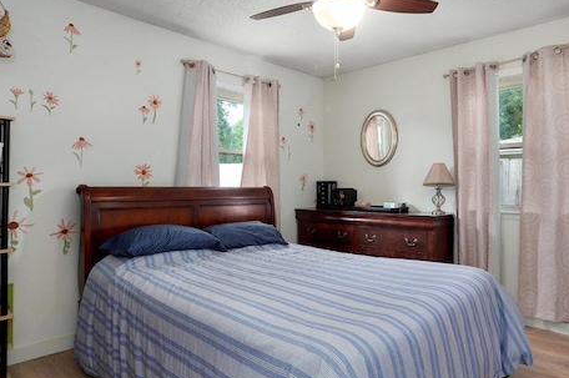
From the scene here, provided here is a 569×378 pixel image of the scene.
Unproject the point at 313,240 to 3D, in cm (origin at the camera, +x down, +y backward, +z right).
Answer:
(57, -424, 34)

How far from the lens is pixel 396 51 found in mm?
3762

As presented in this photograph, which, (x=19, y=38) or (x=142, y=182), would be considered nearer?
(x=19, y=38)

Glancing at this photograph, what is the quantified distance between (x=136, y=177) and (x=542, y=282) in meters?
3.45

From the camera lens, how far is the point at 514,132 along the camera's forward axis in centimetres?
328

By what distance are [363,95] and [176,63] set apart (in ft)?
6.92

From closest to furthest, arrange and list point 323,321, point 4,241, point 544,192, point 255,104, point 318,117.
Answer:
point 323,321
point 4,241
point 544,192
point 255,104
point 318,117

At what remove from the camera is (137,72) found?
3227mm

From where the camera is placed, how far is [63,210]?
9.48 ft

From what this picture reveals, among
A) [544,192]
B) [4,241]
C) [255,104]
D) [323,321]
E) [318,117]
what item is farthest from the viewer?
[318,117]

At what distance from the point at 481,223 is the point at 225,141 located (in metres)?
2.58

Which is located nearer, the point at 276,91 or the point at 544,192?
the point at 544,192

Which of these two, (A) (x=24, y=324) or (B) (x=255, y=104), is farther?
(B) (x=255, y=104)

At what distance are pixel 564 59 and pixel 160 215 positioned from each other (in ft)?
11.4

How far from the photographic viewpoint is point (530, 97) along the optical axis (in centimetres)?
301

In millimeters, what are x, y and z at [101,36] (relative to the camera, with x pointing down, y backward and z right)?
(-1188, -3028, -1413)

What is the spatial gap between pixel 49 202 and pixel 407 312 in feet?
8.40

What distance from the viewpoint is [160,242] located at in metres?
2.68

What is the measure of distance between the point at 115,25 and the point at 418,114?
9.53 ft

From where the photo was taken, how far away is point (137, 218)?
9.93 feet

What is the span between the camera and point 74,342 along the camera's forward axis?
2858mm

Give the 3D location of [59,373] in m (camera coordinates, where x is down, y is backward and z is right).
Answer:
(1.17, -2.55, -1.42)

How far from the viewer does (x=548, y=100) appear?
291cm
